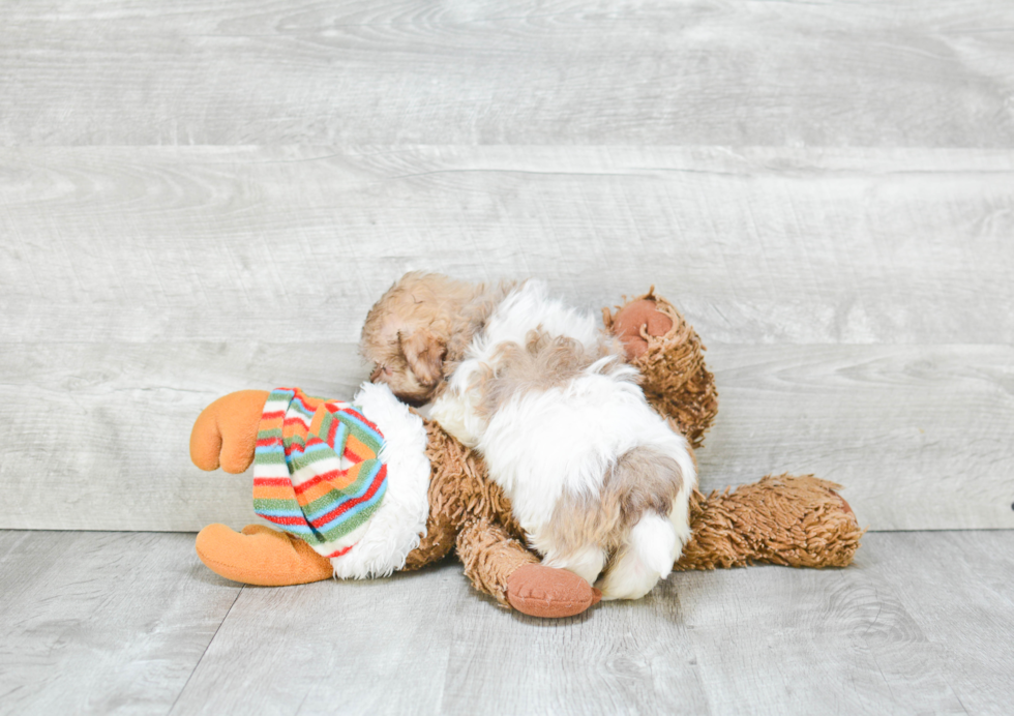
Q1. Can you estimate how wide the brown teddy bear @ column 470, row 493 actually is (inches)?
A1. 8 inches

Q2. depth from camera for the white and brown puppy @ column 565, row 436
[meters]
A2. 0.65 meters

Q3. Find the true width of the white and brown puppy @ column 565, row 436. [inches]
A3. 4 inches

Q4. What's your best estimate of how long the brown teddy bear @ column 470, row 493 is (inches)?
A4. 16 inches

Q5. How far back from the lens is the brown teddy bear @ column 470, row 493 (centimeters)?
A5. 70 centimeters

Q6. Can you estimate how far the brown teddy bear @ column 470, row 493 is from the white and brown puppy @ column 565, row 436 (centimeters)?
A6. 9 centimeters

